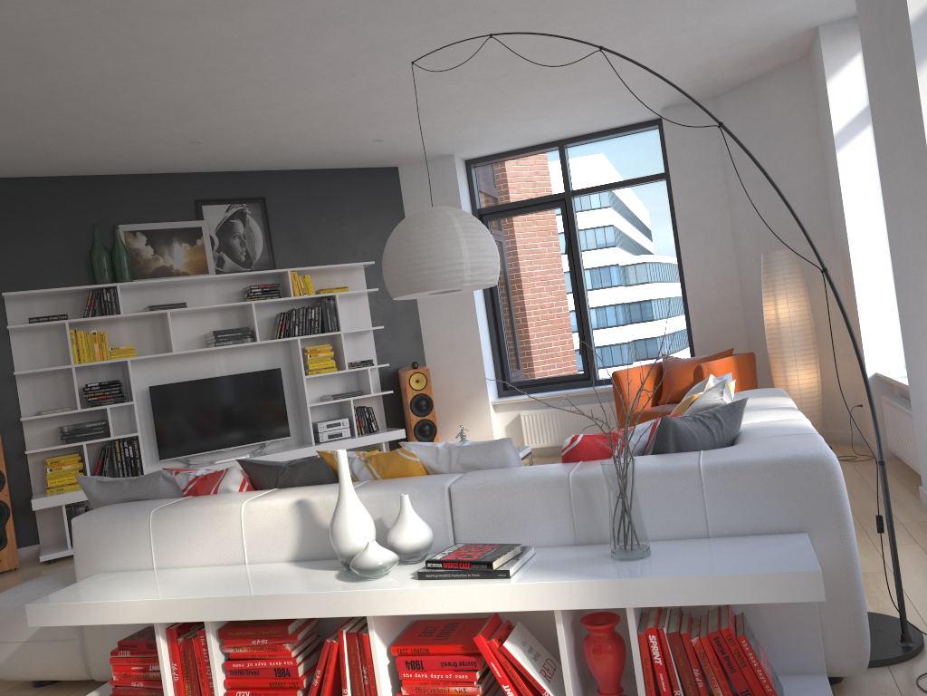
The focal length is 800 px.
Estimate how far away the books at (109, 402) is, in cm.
641.9
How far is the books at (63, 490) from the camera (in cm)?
627.3
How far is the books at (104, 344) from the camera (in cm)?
644.4
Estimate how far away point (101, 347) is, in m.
6.42
